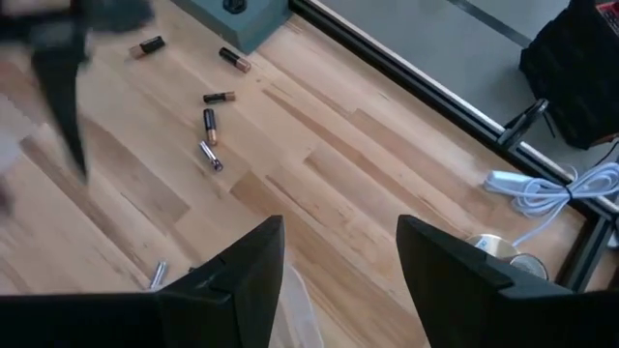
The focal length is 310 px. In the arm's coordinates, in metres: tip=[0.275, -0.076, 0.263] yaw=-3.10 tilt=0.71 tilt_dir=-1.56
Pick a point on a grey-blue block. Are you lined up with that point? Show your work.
Grey-blue block: pixel (246, 28)
Going straight down, the gripper lands at: (319, 271)
Offset right in the picture: about -0.103 m
Offset up in the picture: about 0.323 m
Picture right, in the arm's axes = (cos(yaw), sin(yaw)) = (cos(-3.10), sin(-3.10)) = (-0.999, -0.042)
Picture up, in the arm's axes = (-sin(yaw), cos(yaw)) = (0.042, -0.999)
Move = offset right * picture right + offset up * picture up = -0.103 * (-0.999, -0.042) + 0.323 * (0.042, -0.999) = (0.116, -0.318) m
Target = tip + move = (0.275, -0.076) + (0.116, -0.318) = (0.391, -0.394) m
Distance to move = sqrt(0.116^2 + (-0.318)^2) = 0.338 m
Lined up (within 0.02 m)? 0.338 >= 0.02, so no
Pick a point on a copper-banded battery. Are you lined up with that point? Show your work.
Copper-banded battery: pixel (244, 66)
Going straight down, the gripper lands at: (319, 271)
Offset right in the picture: about -0.107 m
Offset up in the picture: about 0.279 m
Picture right, in the arm's axes = (cos(yaw), sin(yaw)) = (cos(-3.10), sin(-3.10)) = (-0.999, -0.042)
Picture up, in the arm's axes = (-sin(yaw), cos(yaw)) = (0.042, -0.999)
Move = offset right * picture right + offset up * picture up = -0.107 * (-0.999, -0.042) + 0.279 * (0.042, -0.999) = (0.119, -0.274) m
Target = tip + move = (0.275, -0.076) + (0.119, -0.274) = (0.394, -0.350) m
Distance to move = sqrt(0.119^2 + (-0.274)^2) = 0.299 m
Lined up (within 0.02 m)? 0.299 >= 0.02, so no
